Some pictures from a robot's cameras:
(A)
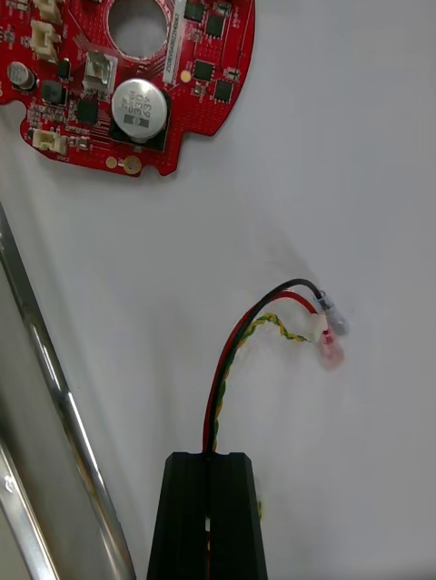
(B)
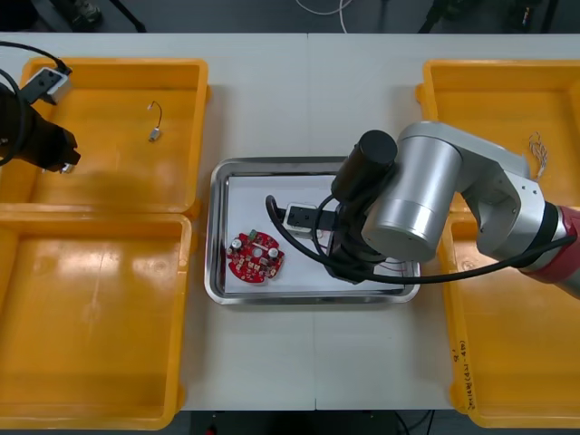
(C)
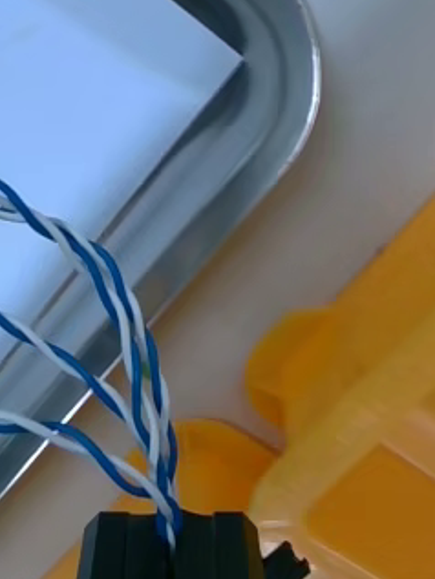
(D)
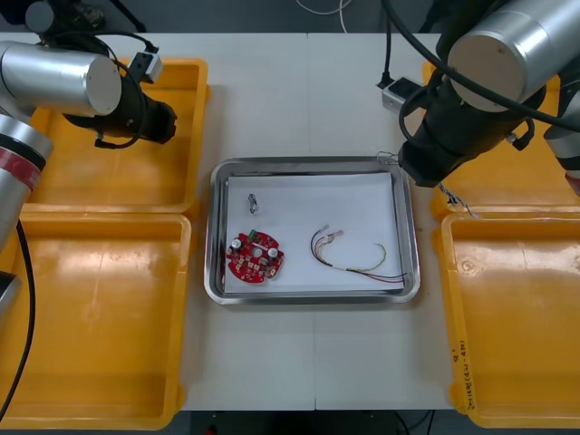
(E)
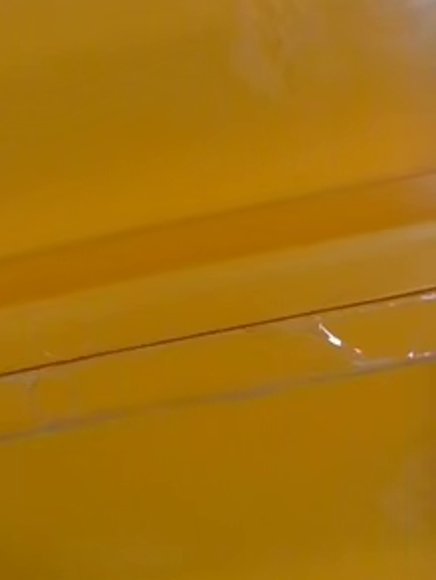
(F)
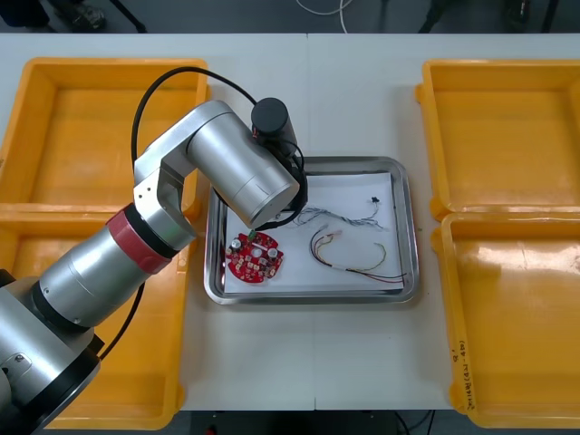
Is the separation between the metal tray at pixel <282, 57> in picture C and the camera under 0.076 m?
No
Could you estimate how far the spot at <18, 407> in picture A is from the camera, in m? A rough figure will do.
It's about 0.13 m away.
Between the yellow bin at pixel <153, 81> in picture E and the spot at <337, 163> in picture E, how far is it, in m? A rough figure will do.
I get 0.06 m.
